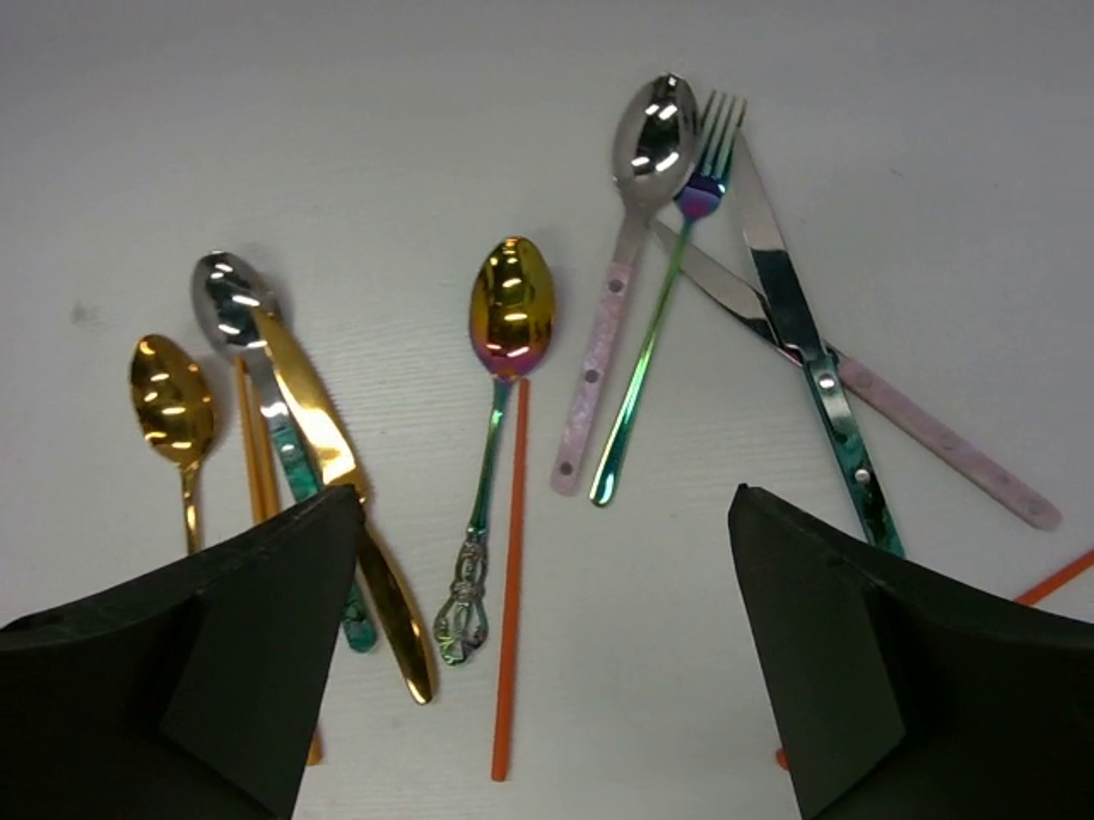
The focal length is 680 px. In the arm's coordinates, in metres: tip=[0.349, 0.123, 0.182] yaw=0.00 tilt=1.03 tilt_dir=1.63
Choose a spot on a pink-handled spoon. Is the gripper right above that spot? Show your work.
Pink-handled spoon: at (650, 137)
Where the gripper would land: (583, 514)
Offset right in the picture ≈ 0.036 m
Offset up in the picture ≈ 0.179 m
Picture right, in the arm's axes = (cos(yaw), sin(yaw)) = (cos(0.00), sin(0.00)) = (1.000, 0.000)
Picture up, in the arm's axes = (-sin(yaw), cos(yaw)) = (0.000, 1.000)
Move = offset right × picture right + offset up × picture up = 0.036 × (1.000, 0.000) + 0.179 × (0.000, 1.000) = (0.036, 0.179) m
New position = tip + move = (0.349, 0.123) + (0.036, 0.179) = (0.385, 0.302) m
Length of the move = √(0.036² + 0.179²) = 0.183 m
Lined up (within 0.02 m)? 0.183 ≥ 0.02, so no
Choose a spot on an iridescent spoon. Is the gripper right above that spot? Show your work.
Iridescent spoon: at (510, 308)
Where the gripper would land: (583, 514)
Offset right in the picture ≈ -0.031 m
Offset up in the picture ≈ 0.094 m
Picture right, in the arm's axes = (cos(yaw), sin(yaw)) = (cos(0.00), sin(0.00)) = (1.000, 0.000)
Picture up, in the arm's axes = (-sin(yaw), cos(yaw)) = (0.000, 1.000)
Move = offset right × picture right + offset up × picture up = -0.031 × (1.000, 0.000) + 0.094 × (0.000, 1.000) = (-0.031, 0.094) m
New position = tip + move = (0.349, 0.123) + (-0.031, 0.094) = (0.318, 0.217) m
Length of the move = √((-0.031)² + 0.094²) = 0.099 m
Lined up (within 0.02 m)? 0.099 ≥ 0.02, so no
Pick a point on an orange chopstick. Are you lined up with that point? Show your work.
Orange chopstick: at (508, 581)
Where the gripper would land: (583, 514)
Offset right in the picture ≈ -0.036 m
Offset up in the picture ≈ -0.031 m
Picture right, in the arm's axes = (cos(yaw), sin(yaw)) = (cos(0.00), sin(0.00)) = (1.000, 0.000)
Picture up, in the arm's axes = (-sin(yaw), cos(yaw)) = (0.000, 1.000)
Move = offset right × picture right + offset up × picture up = -0.036 × (1.000, 0.000) + (-0.031) × (0.000, 1.000) = (-0.036, -0.031) m
New position = tip + move = (0.349, 0.123) + (-0.036, -0.031) = (0.313, 0.092) m
Length of the move = √((-0.036)² + (-0.031)²) = 0.048 m
Lined up (within 0.02 m)? 0.048 ≥ 0.02, so no
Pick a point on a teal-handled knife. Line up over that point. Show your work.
Teal-handled knife: at (804, 342)
Where the gripper would land: (583, 514)
Offset right in the picture ≈ 0.105 m
Offset up in the picture ≈ 0.079 m
Picture right, in the arm's axes = (cos(yaw), sin(yaw)) = (cos(0.00), sin(0.00)) = (1.000, 0.000)
Picture up, in the arm's axes = (-sin(yaw), cos(yaw)) = (0.000, 1.000)
Move = offset right × picture right + offset up × picture up = 0.105 × (1.000, 0.000) + 0.079 × (0.000, 1.000) = (0.105, 0.079) m
New position = tip + move = (0.349, 0.123) + (0.105, 0.079) = (0.454, 0.202) m
Length of the move = √(0.105² + 0.079²) = 0.131 m
Lined up before the move (within 0.02 m)? 0.131 ≥ 0.02, so no
